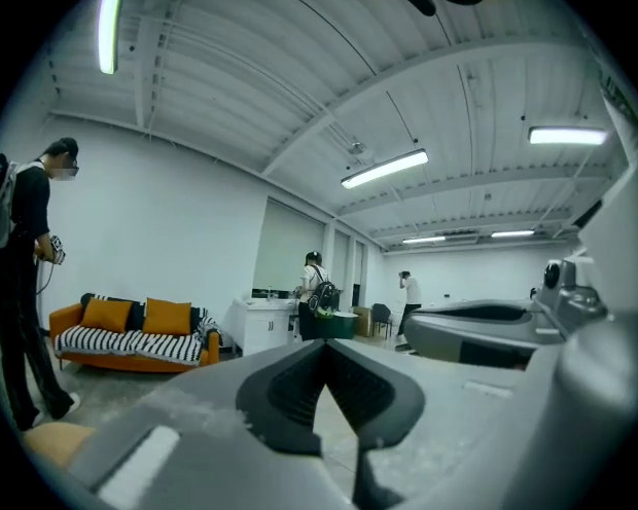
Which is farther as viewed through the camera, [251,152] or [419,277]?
[419,277]

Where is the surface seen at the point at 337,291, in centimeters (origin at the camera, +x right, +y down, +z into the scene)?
(20.9, 42.5, 176.0)

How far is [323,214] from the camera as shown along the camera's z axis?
3.278 m

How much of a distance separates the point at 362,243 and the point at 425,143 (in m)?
3.027

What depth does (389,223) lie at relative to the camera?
3.648m

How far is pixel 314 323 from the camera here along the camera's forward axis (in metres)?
1.810

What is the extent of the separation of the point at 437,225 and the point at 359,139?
2921 millimetres

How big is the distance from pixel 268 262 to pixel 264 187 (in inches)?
48.65

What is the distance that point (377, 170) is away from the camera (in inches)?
65.56

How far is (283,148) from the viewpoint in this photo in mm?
1729

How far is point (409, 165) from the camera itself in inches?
58.29

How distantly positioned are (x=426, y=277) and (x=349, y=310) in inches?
99.49

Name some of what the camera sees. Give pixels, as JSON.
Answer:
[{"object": "table", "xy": [33, 441]}]

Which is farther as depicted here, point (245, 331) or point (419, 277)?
point (419, 277)

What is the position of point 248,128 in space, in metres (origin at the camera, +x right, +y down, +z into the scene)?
(-0.855, -1.558, 1.502)

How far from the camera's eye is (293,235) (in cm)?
281.2

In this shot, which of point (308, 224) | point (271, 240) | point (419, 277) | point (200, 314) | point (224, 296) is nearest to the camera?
point (200, 314)

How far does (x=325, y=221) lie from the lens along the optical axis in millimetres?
3331
